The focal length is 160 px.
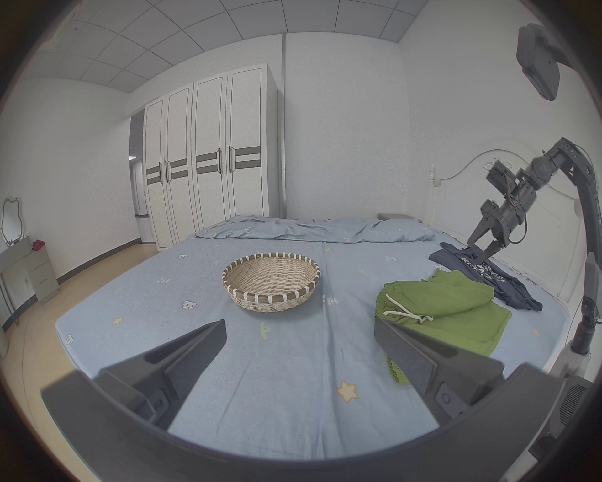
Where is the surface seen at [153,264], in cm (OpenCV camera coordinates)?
(-71.7, 11.1, 61.6)

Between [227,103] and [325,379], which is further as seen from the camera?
[227,103]

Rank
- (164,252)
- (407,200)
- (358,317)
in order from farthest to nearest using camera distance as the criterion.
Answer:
(407,200)
(164,252)
(358,317)

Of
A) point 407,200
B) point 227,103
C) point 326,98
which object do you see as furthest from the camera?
point 407,200

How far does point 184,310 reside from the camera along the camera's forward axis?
371 millimetres

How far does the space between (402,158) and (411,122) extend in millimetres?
467

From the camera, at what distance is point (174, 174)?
1.369m

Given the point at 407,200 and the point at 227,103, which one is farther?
the point at 407,200

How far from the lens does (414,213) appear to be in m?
1.675

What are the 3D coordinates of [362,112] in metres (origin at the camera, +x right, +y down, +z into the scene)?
(0.720, -1.503, 1.527)

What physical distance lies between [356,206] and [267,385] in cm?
193.7

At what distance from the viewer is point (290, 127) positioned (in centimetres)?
164.1

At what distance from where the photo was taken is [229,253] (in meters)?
0.758

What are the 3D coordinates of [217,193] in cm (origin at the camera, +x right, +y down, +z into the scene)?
(-79.7, -46.1, 142.0)

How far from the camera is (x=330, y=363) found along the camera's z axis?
25.5 centimetres

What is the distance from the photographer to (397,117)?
1492 millimetres

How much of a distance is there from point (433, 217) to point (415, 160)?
2.493 feet

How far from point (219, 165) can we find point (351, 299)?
1540 millimetres

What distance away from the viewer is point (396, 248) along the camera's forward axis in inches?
31.56

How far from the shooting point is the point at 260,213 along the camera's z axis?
1.476 m

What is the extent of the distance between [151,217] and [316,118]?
2.303 m

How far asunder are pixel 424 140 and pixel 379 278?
67.46 inches
